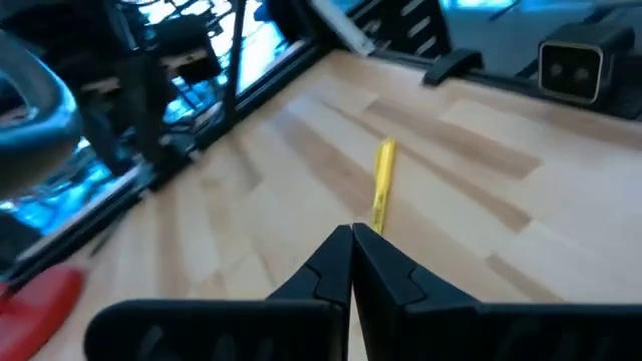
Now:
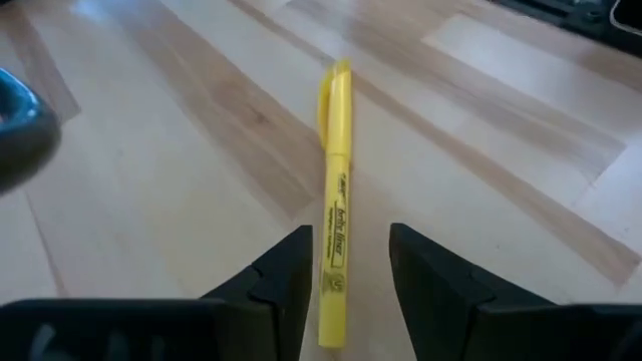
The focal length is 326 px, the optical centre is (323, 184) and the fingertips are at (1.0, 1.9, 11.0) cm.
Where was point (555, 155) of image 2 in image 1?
[498, 171]
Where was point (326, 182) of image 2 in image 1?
[374, 198]
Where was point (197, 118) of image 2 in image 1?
[317, 176]
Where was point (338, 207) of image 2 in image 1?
[377, 209]
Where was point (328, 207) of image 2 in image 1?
[373, 209]
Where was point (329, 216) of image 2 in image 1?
[373, 212]
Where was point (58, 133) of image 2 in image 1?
[255, 191]
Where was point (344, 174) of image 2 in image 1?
[383, 194]
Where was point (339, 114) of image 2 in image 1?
[383, 165]
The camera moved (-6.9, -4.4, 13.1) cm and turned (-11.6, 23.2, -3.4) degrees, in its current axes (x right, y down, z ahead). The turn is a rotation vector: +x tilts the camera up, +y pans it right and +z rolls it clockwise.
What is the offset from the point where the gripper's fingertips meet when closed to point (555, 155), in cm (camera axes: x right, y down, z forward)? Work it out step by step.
In image 1: (498, 171)
Lens distortion: small
Without the rotation = (498, 171) rotated by (11.6, -23.2, 3.4) degrees = (356, 114)
Disparity in x = 356 − 555 = -199 px
Pixels from centre = 356 − 323 = 33 px
Depth = (focal length × move right − pixels from centre × move ahead) / disparity = (326 × (-6.9) − 33 × 13.1) / (-199) = (-2249.4 − 432.3) / (-199) = -2681.7 / (-199) = 13.5 cm
Right of the camera = (x − centre x) × depth / focal length = (555 − 323) × 13.5 / 326 = 9.6 cm
Down from the camera = (y − centre y) × depth / focal length = (155 − 184) × 13.5 / 326 = -1.2 cm
From the fingertips = (right, down, depth) − fingertips = (9.6, -1.2, 13.5) − (1.0, 1.9, 11.0) = (8.6, -3.1, 2.5) cm
If I closed now, would that point be between the fingertips? no
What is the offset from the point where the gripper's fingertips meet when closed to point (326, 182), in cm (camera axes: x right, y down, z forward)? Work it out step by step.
In image 1: (374, 198)
Lens distortion: small
Without the rotation = (374, 198) rotated by (11.6, -23.2, 3.4) degrees = (240, 129)
Disparity in x = 240 − 326 = -86 px
Pixels from centre = 240 − 323 = -83 px
Depth = (focal length × move right − pixels from centre × move ahead) / disparity = (326 × (-6.9) − (-83) × 13.1) / (-86) = (-2249.4 − (-1087.3)) / (-86) = -1162.1 / (-86) = 13.5 cm
Right of the camera = (x − centre x) × depth / focal length = (326 − 323) × 13.5 / 326 = 0.1 cm
Down from the camera = (y − centre y) × depth / focal length = (182 − 184) × 13.5 / 326 = -0.1 cm
From the fingertips = (right, down, depth) − fingertips = (0.1, -0.1, 13.5) − (1.0, 1.9, 11.0) = (-0.9, -2.0, 2.5) cm
If I closed now, would that point be between the fingertips? no
